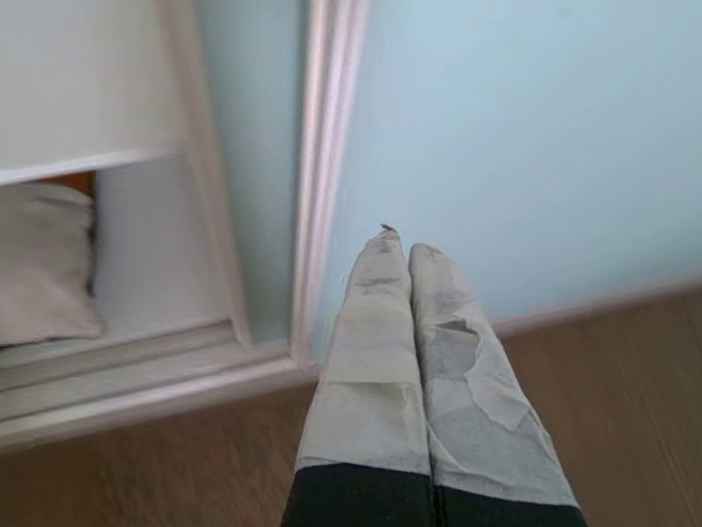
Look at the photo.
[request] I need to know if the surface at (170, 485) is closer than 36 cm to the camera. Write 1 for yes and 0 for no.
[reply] 0
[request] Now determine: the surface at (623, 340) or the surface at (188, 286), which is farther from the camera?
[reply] surface at (623, 340)
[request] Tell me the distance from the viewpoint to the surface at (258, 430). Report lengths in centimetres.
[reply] 92.6
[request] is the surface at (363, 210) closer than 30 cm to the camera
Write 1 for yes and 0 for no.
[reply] 0
